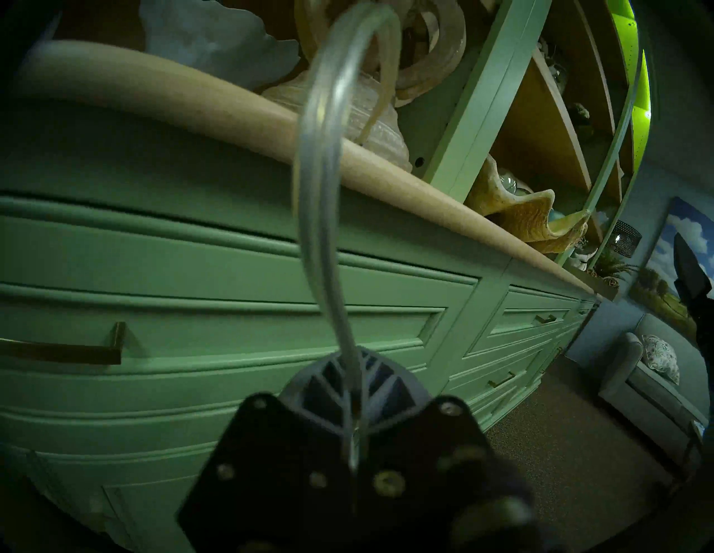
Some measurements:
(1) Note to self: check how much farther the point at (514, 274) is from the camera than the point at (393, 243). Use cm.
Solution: about 17.3 cm
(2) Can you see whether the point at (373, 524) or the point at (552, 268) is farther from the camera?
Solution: the point at (552, 268)
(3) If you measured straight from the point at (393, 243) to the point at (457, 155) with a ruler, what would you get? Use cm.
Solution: about 26.9 cm
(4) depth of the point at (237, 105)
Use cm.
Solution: about 8.3 cm
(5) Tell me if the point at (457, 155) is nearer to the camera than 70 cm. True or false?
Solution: true
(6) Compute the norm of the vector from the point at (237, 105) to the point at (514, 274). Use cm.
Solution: about 39.3 cm
